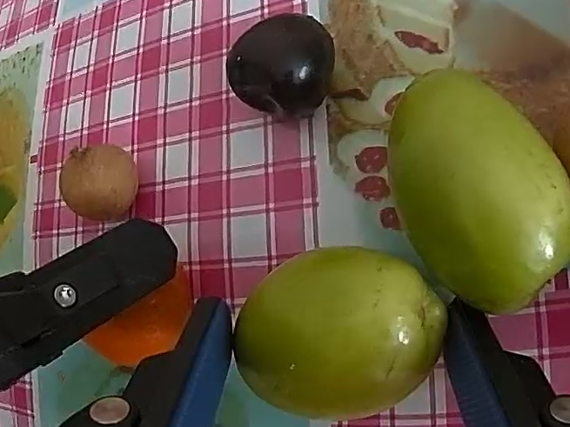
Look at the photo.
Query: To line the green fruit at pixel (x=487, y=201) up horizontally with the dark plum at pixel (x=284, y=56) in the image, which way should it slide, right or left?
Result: left
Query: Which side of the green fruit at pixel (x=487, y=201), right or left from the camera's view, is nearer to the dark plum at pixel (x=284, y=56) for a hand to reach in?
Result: left
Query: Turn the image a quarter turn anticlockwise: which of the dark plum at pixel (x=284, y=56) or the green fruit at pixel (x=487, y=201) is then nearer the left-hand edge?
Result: the dark plum
